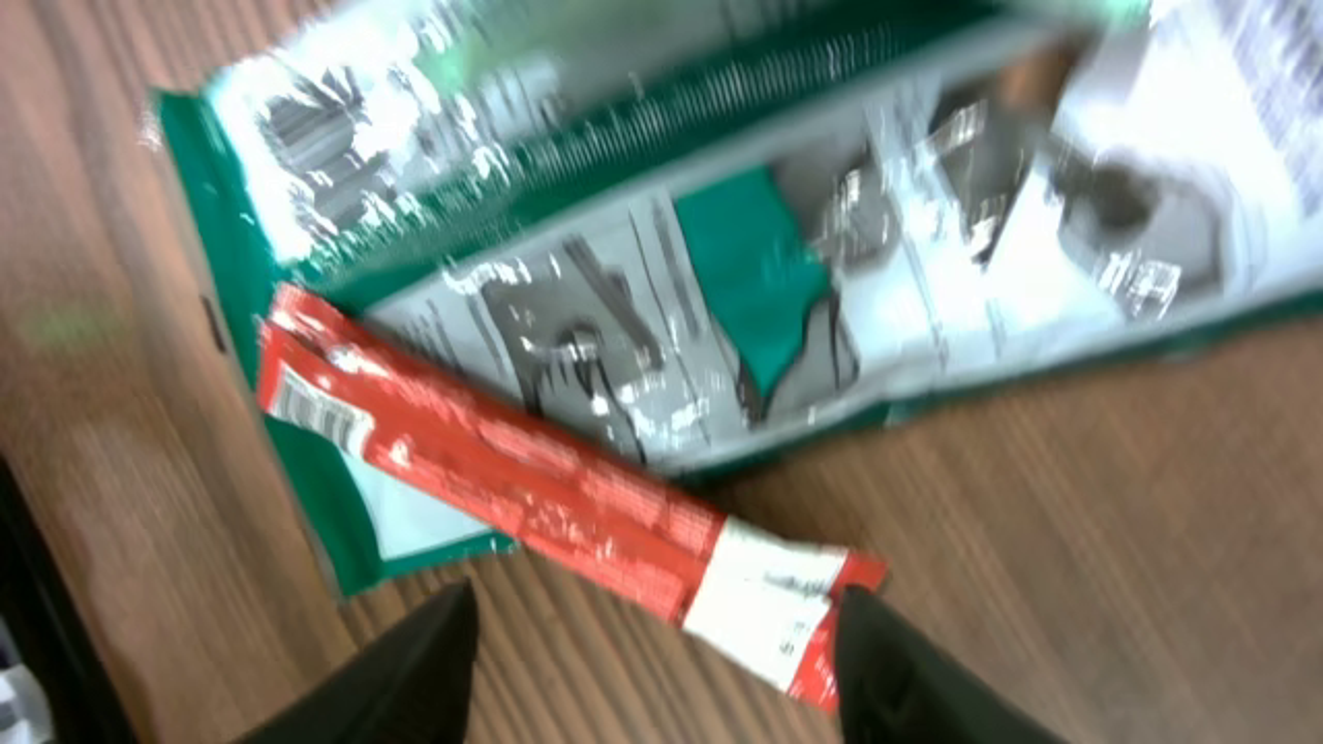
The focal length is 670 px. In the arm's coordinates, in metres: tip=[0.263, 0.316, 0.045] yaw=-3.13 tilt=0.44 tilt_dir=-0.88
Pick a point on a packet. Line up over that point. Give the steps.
Packet: pixel (747, 587)
Where the gripper would land: (711, 530)
Offset right in the image ≈ 0.007 m
Offset up in the image ≈ -0.011 m
Image right, in the arm's axes = (cos(yaw), sin(yaw)) = (cos(-3.13), sin(-3.13)) = (-1.000, -0.012)
Image up, in the arm's axes = (-sin(yaw), cos(yaw)) = (0.012, -1.000)
Move = offset right · image right + offset up · image up = 0.007 · (-1.000, -0.012) + (-0.011) · (0.012, -1.000) = (-0.007, 0.011) m
Target = tip + move = (0.263, 0.316) + (-0.007, 0.011) = (0.256, 0.327) m
Length of the move = √((-0.007)² + 0.011²) = 0.013 m
Already lined up (within 0.02 m)? 0.013 < 0.02, so yes
